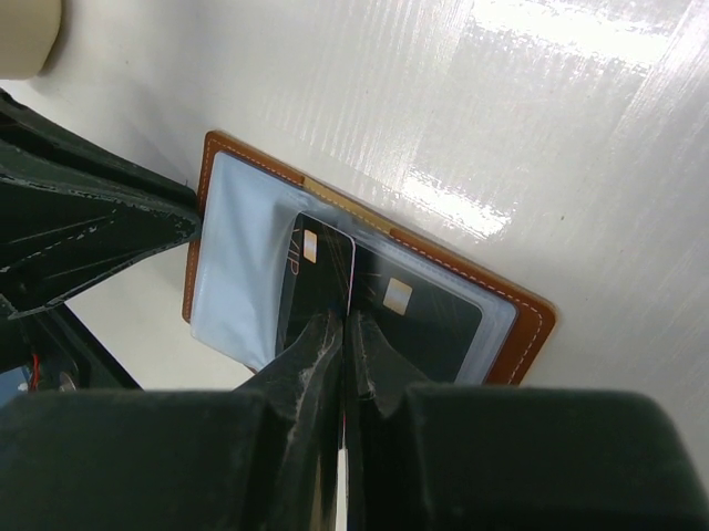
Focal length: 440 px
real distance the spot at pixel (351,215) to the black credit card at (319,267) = 0.022 metres.
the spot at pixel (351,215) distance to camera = 0.158 metres.
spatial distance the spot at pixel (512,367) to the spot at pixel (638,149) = 0.072 metres.
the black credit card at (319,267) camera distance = 0.161 metres.
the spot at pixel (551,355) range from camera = 0.134 metres.
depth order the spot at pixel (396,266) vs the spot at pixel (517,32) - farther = The spot at pixel (396,266).
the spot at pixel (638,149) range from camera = 0.107 metres.
